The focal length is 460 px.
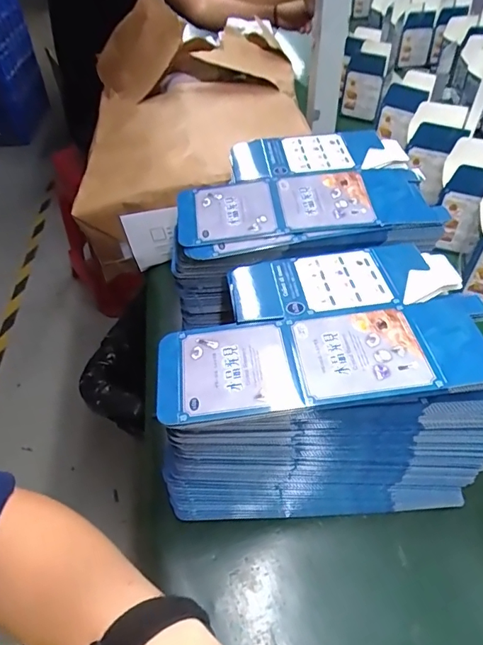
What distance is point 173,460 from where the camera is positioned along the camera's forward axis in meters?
0.382

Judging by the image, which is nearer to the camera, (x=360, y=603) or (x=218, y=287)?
(x=360, y=603)

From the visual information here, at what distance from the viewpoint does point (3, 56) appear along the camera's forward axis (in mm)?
2061

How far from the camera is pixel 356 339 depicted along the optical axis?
0.329 metres

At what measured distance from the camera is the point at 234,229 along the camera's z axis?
0.424 m

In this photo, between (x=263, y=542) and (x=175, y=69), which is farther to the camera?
(x=175, y=69)

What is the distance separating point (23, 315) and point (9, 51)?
4.261 feet

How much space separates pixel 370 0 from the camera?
128.9cm

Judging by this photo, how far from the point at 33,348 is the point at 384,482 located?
4.284 ft

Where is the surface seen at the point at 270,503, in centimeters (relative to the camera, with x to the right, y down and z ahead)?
(2.4, 15.1, 38.7)

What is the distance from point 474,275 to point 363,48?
590mm

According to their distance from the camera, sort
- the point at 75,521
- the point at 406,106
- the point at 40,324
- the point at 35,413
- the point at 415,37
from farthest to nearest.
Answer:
1. the point at 40,324
2. the point at 35,413
3. the point at 415,37
4. the point at 406,106
5. the point at 75,521

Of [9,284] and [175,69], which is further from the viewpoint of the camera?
[9,284]

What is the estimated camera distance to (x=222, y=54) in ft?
2.502

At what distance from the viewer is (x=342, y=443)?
1.159 feet

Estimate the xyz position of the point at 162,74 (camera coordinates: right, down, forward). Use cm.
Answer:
(-12.7, -40.0, 74.8)

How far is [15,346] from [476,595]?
1.401 metres

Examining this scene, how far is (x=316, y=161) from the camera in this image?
1.553 feet

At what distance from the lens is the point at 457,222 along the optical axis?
60.0cm

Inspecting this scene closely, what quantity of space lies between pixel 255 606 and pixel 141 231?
1.408 ft

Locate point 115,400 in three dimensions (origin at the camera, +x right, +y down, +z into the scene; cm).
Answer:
(-19.9, 12.2, 73.3)

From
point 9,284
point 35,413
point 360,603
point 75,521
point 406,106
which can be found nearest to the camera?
point 75,521

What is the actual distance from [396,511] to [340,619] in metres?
0.095
